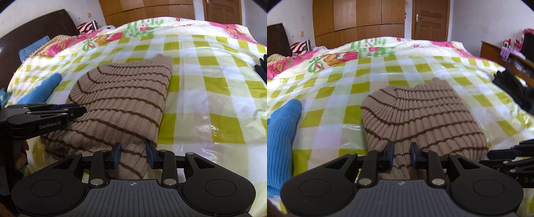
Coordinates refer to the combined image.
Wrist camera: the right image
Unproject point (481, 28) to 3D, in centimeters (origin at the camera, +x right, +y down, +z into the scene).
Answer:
(141.3, -155.4, 144.2)

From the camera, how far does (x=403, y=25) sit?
179.5 centimetres

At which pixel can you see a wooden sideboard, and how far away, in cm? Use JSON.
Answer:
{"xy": [490, 52], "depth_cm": 106.9}

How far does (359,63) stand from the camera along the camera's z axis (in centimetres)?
47.3

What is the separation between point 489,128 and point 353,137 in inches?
10.84

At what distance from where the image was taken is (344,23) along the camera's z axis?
1503 mm

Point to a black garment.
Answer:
(514, 90)

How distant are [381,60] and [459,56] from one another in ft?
1.406

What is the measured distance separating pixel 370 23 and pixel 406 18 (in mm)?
928

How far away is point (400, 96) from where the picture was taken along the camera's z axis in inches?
8.96

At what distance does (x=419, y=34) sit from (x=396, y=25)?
80.8 centimetres

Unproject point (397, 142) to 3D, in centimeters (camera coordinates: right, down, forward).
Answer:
(-0.4, 3.4, 15.7)

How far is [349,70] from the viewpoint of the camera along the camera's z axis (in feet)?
1.422

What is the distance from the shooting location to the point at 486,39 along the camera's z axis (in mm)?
1438

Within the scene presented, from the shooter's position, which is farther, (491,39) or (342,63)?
(491,39)

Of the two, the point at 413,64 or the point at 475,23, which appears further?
the point at 475,23

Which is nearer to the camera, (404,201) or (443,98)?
(404,201)

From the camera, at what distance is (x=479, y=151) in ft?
0.467

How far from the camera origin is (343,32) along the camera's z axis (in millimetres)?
1611
